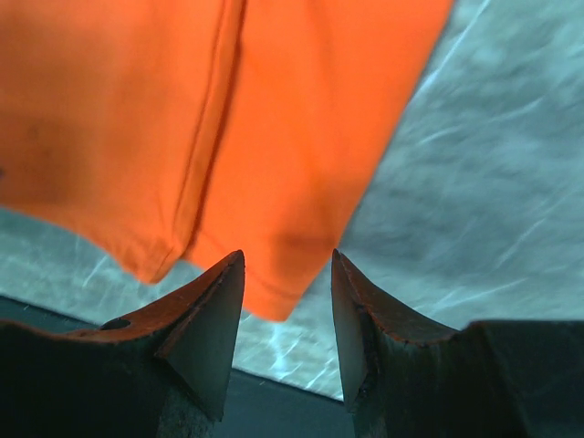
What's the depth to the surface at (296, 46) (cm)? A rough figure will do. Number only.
14

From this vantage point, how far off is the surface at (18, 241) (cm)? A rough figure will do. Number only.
23

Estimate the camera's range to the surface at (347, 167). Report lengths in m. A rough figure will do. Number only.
0.16

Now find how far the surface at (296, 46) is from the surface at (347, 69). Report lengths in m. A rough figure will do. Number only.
0.02

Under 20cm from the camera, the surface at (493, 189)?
yes

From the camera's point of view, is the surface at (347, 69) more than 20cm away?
no

